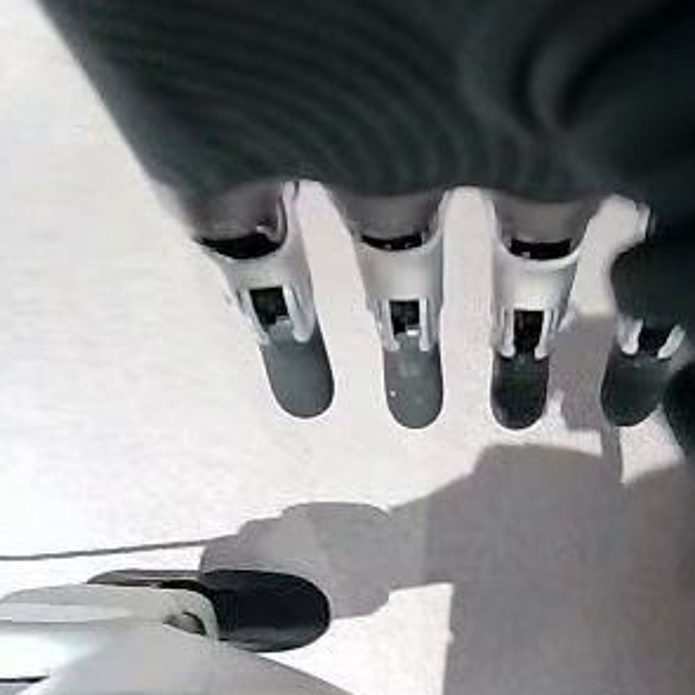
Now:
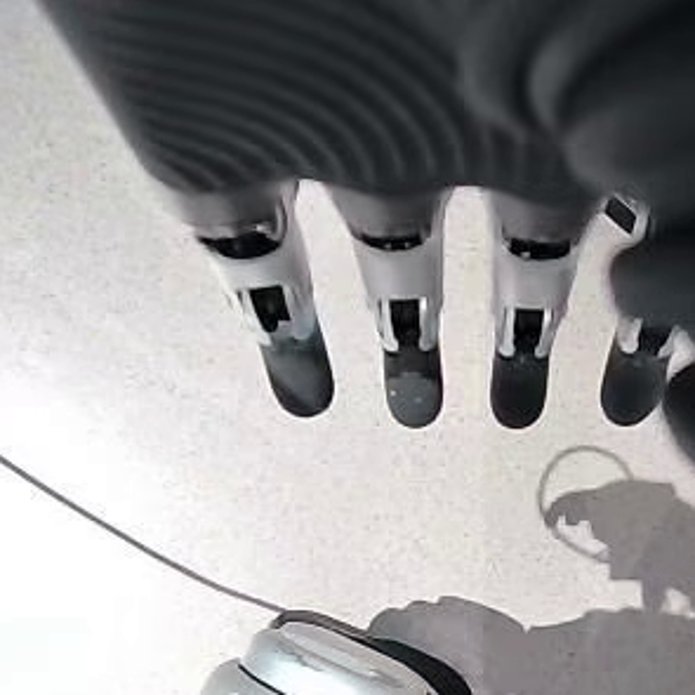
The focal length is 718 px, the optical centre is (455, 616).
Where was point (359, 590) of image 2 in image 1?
[162, 529]
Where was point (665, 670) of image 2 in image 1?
[508, 486]
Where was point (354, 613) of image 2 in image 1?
[169, 554]
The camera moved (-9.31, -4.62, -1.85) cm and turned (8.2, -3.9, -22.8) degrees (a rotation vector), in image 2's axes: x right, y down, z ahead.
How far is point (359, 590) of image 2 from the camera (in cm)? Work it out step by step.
Same point in image 1: (162, 529)
Lens distortion: small
Without the rotation = (162, 529) rotated by (-8.2, 3.9, 22.8) degrees = (255, 537)
Shift in x = 255 − 359 = -104 px
Pixels from centre = 255 − 455 = -200 px
Depth = (focal length × move right − pixels from centre × move ahead) / shift = (718 × (-9.31) − (-200) × (-1.85)) / (-104) = (-6684.58 − 370) / (-104) = -7054.58 / (-104) = 67.8 cm
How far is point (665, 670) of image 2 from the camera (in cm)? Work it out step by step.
Same point in image 1: (508, 486)
Lens distortion: small
Without the rotation = (508, 486) rotated by (-8.2, 3.9, 22.8) degrees = (581, 627)
Shift in x = 581 − 665 = -84 px
Pixels from centre = 581 − 455 = 126 px
Depth = (focal length × move right − pixels from centre × move ahead) / shift = (718 × (-9.31) − 126 × (-1.85)) / (-84) = (-6684.58 − (-233.1)) / (-84) = -6451.48 / (-84) = 76.8 cm
